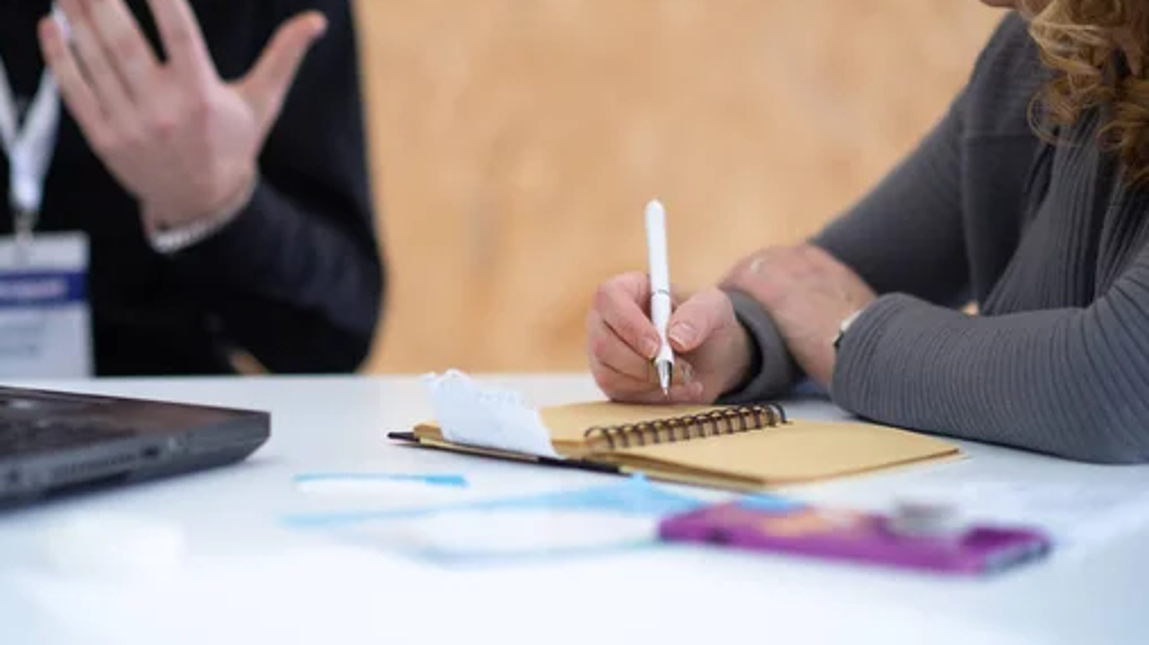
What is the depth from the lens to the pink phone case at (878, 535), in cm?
206.4
